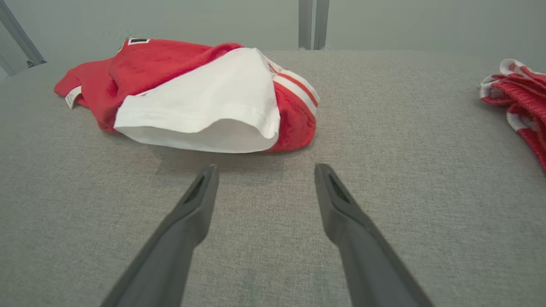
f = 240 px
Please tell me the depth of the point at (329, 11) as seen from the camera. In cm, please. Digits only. 63.9
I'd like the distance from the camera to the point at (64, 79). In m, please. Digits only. 0.335
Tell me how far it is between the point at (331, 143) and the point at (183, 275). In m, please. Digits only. 0.195
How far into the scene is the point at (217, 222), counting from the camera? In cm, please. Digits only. 19.1
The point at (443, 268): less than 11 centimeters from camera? no
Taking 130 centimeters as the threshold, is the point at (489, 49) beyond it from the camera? no
